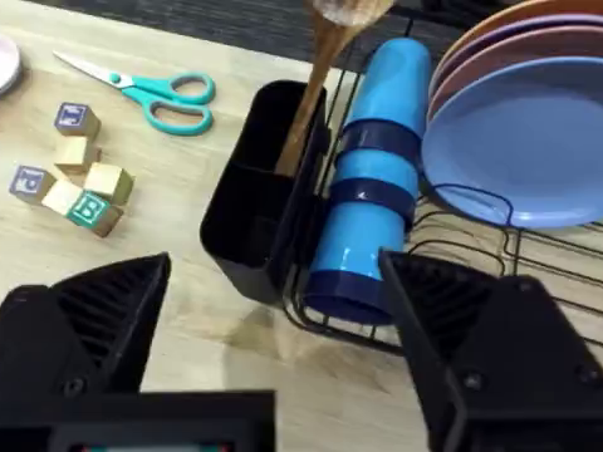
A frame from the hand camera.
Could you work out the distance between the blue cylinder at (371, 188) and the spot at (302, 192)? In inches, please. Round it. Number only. 2
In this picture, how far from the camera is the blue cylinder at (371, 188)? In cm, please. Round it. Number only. 36
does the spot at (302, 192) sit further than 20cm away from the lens Yes
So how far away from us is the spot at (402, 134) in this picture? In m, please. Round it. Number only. 0.38
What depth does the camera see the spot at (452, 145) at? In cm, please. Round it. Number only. 40
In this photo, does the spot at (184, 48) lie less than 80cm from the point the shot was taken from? Yes
